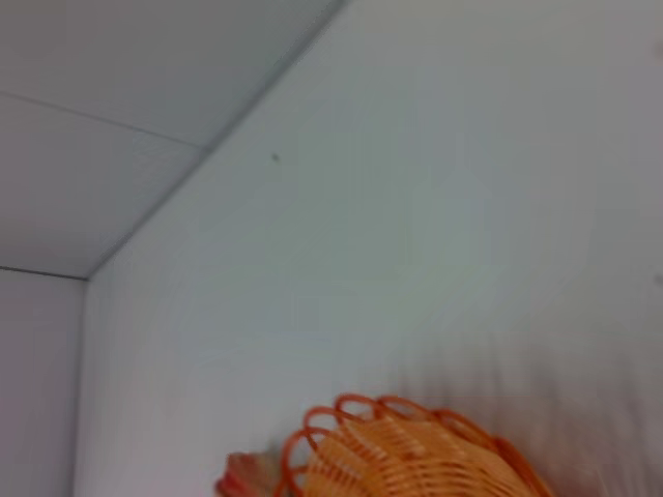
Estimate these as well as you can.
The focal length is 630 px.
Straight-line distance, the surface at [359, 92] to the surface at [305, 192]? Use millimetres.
71 millimetres.
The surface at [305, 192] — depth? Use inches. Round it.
15 inches.
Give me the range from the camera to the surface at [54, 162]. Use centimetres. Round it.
57 centimetres.
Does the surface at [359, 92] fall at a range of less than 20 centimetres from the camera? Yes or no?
No.
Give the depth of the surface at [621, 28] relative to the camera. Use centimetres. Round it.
22 centimetres.
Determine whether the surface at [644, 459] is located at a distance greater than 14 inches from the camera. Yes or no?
No.
